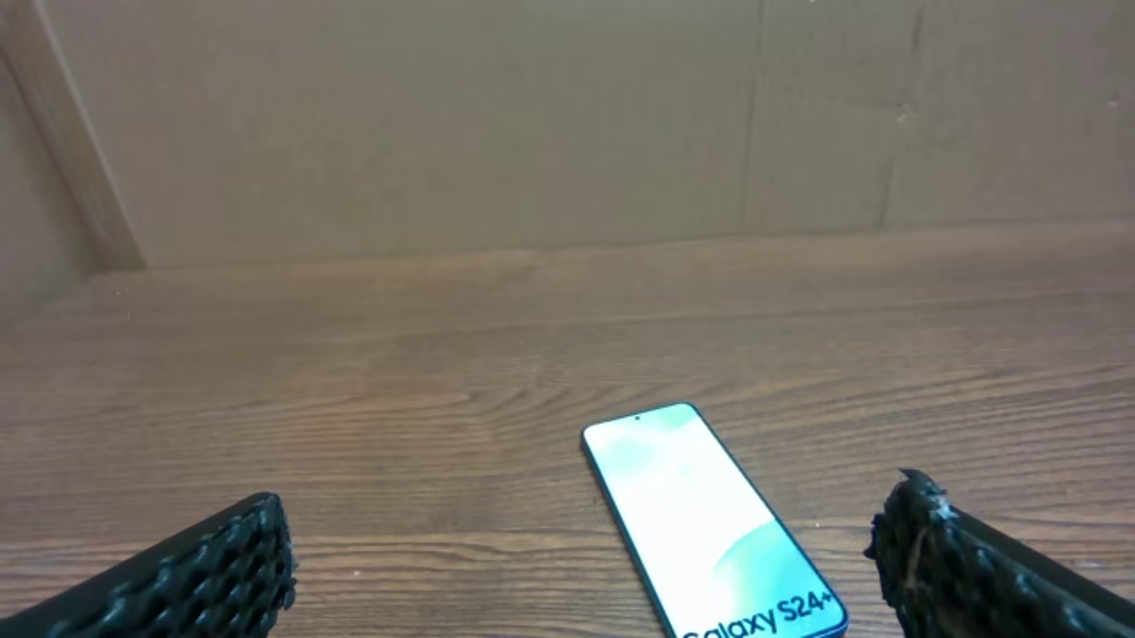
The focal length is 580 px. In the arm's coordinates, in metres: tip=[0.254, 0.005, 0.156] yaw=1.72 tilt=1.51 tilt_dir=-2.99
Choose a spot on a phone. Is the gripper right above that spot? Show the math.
Phone: pixel (735, 582)
Where the gripper would land: below the picture
Error right in the picture ≈ 0.067 m
Error up in the picture ≈ 0.099 m
Picture right, in the arm's axes = (cos(yaw), sin(yaw)) = (cos(1.72), sin(1.72)) = (-0.149, 0.989)
Picture up, in the arm's axes = (-sin(yaw), cos(yaw)) = (-0.989, -0.149)
Move = error right * picture right + error up * picture up = 0.067 * (-0.149, 0.989) + 0.099 * (-0.989, -0.149) = (-0.108, 0.052) m
Goal = tip + move = (0.254, 0.005) + (-0.108, 0.052) = (0.146, 0.057) m
Distance to move = sqrt((-0.108)^2 + 0.052^2) = 0.120 m
Lined up (within 0.02 m)? 0.120 >= 0.02, so no
